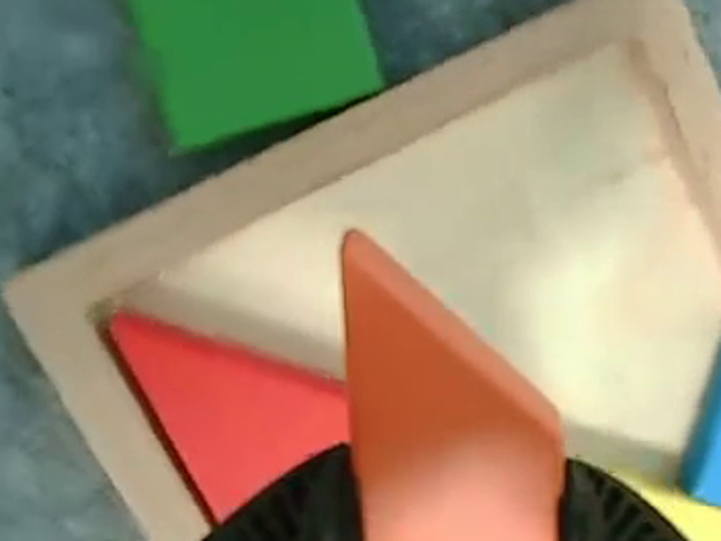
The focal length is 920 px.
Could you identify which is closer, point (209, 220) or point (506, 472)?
point (506, 472)

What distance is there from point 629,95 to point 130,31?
8.5cm

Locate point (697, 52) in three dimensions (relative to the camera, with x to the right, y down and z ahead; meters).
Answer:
(0.057, -0.037, 0.155)

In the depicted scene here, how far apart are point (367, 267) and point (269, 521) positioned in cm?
3.1

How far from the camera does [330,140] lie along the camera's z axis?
0.504ft

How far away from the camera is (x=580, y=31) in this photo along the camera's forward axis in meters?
0.15

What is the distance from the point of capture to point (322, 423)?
15.8 cm

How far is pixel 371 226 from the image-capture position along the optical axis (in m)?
0.16

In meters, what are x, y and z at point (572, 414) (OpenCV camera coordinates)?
(0.038, 0.026, 0.164)

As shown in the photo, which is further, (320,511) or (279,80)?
(279,80)

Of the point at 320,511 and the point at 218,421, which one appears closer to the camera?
the point at 320,511

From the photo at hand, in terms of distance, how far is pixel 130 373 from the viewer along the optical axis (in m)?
0.16

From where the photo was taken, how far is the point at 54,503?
0.17 meters

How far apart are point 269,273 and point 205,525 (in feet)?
0.15

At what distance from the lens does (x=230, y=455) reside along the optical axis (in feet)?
0.52

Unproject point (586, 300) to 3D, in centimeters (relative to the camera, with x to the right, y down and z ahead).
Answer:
(4.1, 0.5, 16.3)

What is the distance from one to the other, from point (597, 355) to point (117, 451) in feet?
0.28

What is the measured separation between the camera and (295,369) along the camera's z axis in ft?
0.52

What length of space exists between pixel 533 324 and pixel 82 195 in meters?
0.08

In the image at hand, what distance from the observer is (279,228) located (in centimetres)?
16.1
